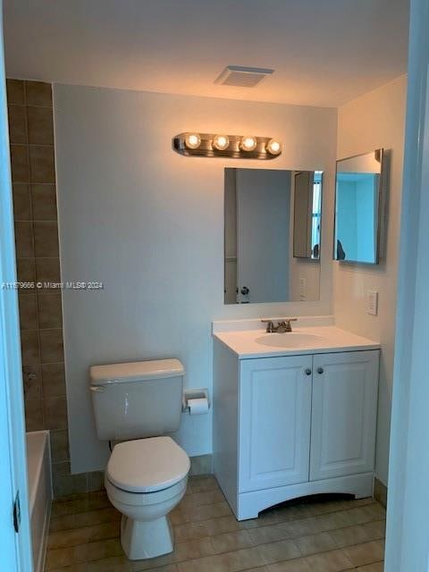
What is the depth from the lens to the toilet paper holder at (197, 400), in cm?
267.0
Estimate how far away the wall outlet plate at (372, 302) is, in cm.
246.7
